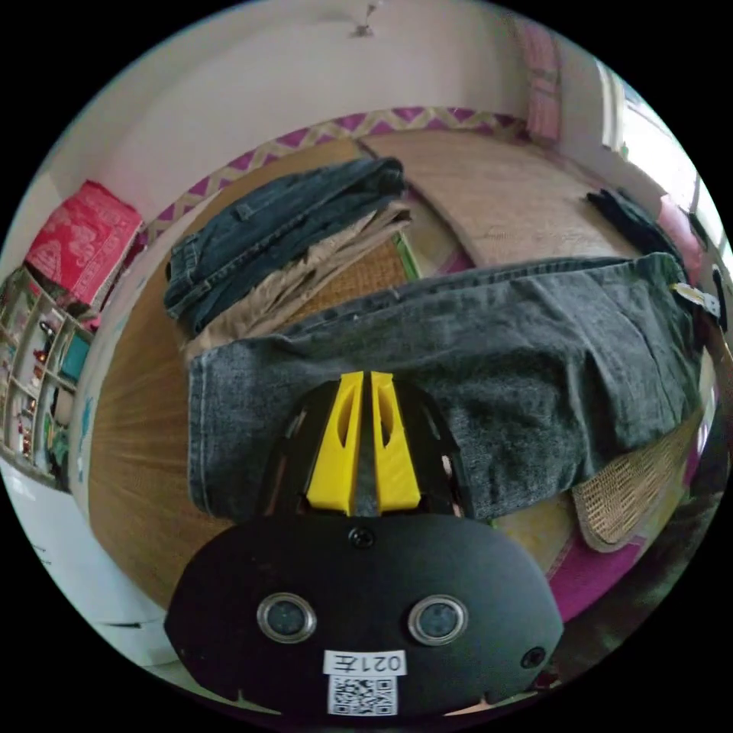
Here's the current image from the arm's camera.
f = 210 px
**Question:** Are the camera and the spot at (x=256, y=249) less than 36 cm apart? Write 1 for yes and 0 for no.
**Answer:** 1

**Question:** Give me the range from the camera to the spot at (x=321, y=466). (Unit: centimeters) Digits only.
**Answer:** 7.2

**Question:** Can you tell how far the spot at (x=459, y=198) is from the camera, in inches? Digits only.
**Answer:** 13.4

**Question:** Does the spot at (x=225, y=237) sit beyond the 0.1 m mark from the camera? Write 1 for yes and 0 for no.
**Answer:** 1

